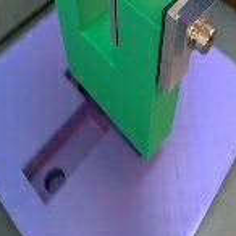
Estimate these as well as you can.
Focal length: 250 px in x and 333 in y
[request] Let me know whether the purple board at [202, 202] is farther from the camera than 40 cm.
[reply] Nope
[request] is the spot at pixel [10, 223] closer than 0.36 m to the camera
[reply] Yep
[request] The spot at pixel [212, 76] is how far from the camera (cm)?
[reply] 25.7 cm
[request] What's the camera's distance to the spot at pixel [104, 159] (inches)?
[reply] 8.8 in
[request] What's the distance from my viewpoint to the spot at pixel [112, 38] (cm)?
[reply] 15.5 cm
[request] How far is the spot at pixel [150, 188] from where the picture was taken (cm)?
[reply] 21.2 cm
